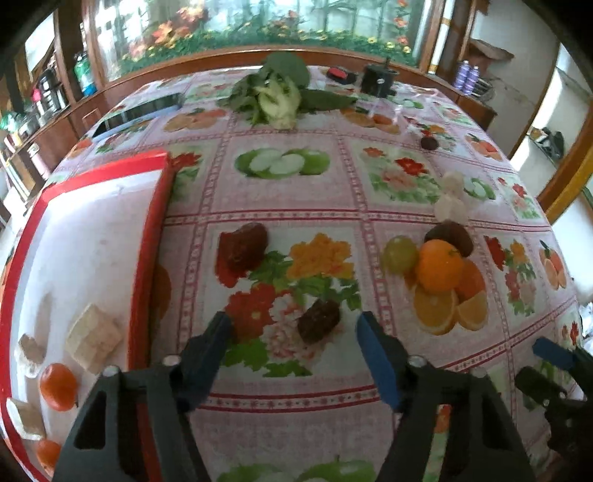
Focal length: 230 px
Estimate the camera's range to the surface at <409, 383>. 0.064 m
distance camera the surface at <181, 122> 0.241 m
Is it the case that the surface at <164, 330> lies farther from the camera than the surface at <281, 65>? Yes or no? no
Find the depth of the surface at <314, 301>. 0.132 m
